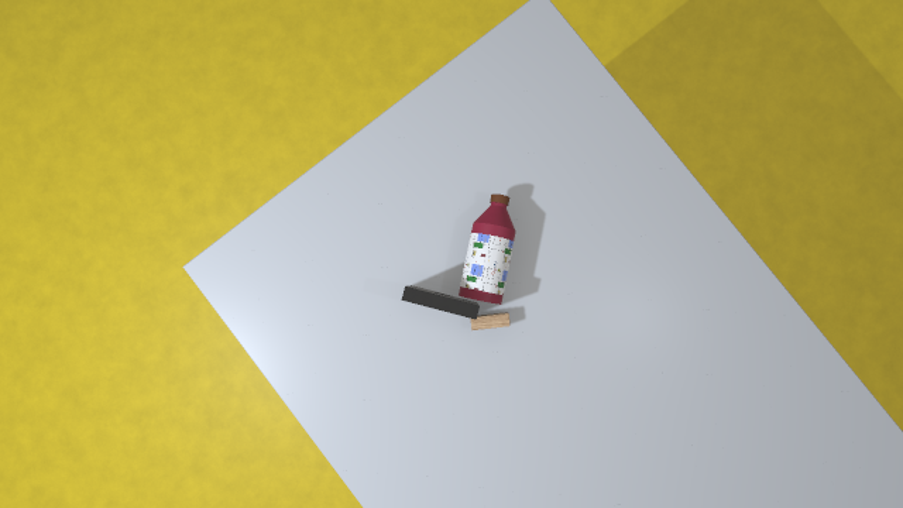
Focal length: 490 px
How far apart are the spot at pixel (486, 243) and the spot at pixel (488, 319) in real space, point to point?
About 13 cm
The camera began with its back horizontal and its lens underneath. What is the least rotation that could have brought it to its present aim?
About 3 deg
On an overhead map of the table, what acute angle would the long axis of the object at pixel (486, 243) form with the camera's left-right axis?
About 78 deg
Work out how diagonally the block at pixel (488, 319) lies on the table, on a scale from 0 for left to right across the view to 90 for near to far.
About 7 deg
